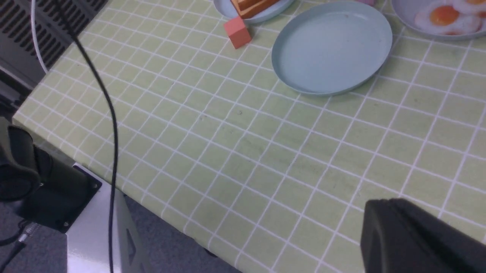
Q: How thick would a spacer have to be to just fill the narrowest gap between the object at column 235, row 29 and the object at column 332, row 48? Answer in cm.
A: 6 centimeters
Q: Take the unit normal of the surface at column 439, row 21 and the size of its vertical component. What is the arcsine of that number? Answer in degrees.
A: 87 degrees
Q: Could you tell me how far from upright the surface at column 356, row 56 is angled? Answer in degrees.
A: 89 degrees
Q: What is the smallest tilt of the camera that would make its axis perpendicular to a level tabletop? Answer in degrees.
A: 36 degrees
